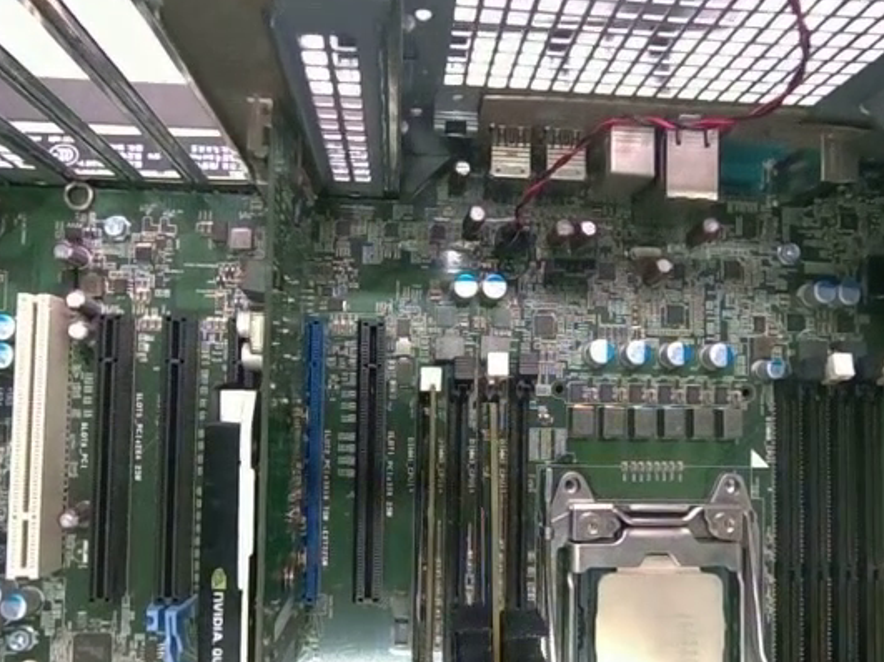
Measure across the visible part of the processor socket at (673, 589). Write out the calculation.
True span ~ 7.3 cm
Edge pixels: (546, 588), (761, 590)
Apparent span = sqrt((761 - 546)**2 + (590 - 588)**2) = 215 px
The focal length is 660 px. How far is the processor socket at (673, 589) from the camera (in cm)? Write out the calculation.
Depth = focal length * true span / apparent span = 660 * 7.3 / 215 = 22.4 cm
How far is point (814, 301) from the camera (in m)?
0.227
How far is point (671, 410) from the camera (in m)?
0.219
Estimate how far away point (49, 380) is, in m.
0.198
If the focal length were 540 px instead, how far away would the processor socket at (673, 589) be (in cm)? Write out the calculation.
Depth = focal length * true span / apparent span = 540 * 7.3 / 215 = 18.3 cm
